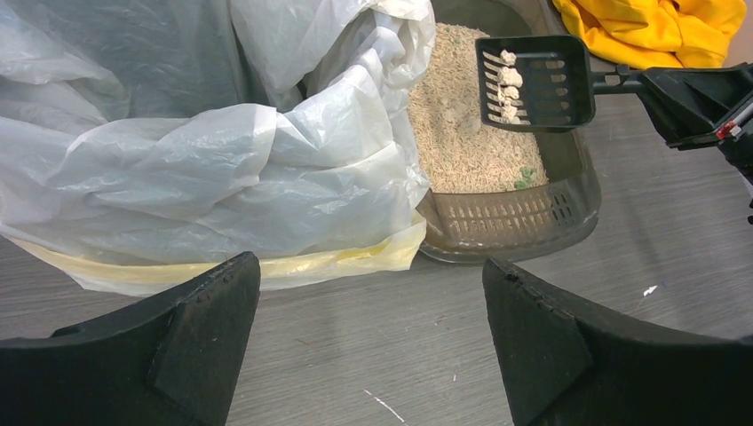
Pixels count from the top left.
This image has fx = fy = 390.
> Which side of the handle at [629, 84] is its far side from the gripper, left or right, as the camera sees it?
right
> Would a gripper starting at the left edge of the image have less or more risk of hitting the bag at [163, 173] than one at the right edge?
more
